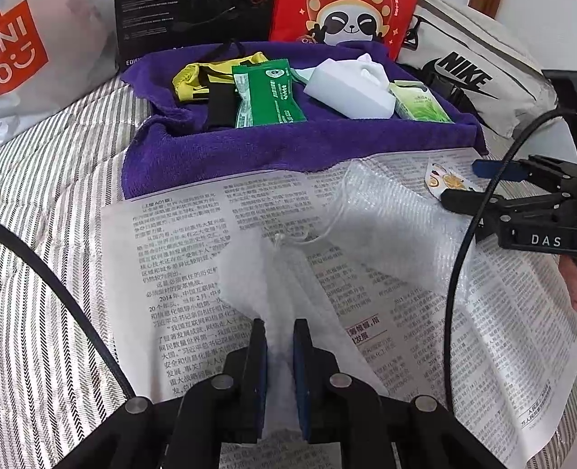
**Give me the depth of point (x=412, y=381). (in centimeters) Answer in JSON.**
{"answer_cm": 11.5}

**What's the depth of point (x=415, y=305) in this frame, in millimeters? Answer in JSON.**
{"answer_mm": 142}

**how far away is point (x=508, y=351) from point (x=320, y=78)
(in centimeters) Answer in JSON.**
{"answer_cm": 26.0}

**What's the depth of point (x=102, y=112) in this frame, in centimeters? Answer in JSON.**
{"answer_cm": 22.0}

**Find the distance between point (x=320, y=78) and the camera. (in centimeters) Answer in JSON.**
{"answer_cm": 21.9}

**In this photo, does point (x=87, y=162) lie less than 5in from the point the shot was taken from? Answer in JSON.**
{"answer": false}

